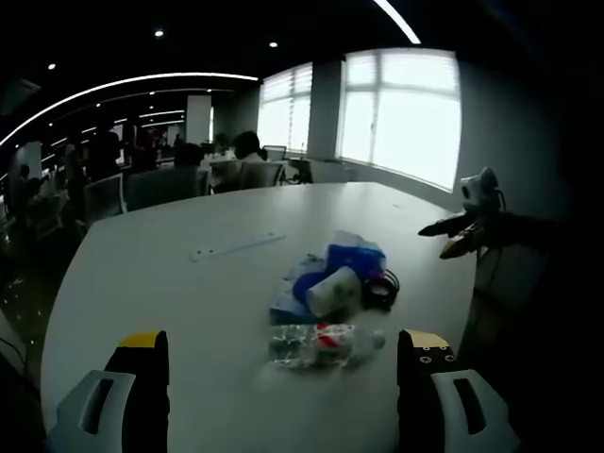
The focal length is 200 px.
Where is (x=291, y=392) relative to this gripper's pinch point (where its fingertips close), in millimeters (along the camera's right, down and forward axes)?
(-4, 154, 86)

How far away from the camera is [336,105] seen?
7.981 feet

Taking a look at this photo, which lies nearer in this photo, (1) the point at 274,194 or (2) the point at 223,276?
(2) the point at 223,276

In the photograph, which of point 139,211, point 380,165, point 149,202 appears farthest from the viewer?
point 380,165

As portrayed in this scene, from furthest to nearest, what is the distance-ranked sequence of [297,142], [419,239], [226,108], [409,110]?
[226,108], [297,142], [409,110], [419,239]

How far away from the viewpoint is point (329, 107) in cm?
253.8

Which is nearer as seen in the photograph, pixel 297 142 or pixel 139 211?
pixel 139 211

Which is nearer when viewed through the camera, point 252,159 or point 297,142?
point 252,159

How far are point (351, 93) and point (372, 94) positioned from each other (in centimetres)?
37.0

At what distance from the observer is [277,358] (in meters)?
0.256

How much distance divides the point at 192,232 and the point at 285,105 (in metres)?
3.772

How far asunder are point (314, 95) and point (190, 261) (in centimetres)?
333.2

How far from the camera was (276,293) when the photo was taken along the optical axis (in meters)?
0.380

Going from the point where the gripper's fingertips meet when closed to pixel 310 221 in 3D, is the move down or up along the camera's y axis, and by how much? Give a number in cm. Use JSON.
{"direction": "up", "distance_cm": 10.7}

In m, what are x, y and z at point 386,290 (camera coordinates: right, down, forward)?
(0.186, 0.107, 0.375)

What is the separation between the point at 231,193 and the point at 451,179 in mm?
2097

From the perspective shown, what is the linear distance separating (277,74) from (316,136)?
2045 mm

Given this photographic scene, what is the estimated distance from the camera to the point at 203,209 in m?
0.755

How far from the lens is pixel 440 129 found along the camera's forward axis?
1.495 m

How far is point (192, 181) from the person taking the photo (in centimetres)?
103.0

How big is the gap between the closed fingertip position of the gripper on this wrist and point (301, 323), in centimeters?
21.5

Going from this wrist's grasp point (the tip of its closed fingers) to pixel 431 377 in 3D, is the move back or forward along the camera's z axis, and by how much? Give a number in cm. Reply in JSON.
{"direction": "back", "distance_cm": 7.2}

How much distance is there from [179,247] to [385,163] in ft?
8.058

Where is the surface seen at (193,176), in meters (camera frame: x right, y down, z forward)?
(-0.593, -0.356, 1.023)

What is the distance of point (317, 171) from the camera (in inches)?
77.97

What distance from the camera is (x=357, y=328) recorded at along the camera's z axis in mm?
306

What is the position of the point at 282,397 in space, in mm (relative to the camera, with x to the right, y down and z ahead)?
(-17, 208, 202)
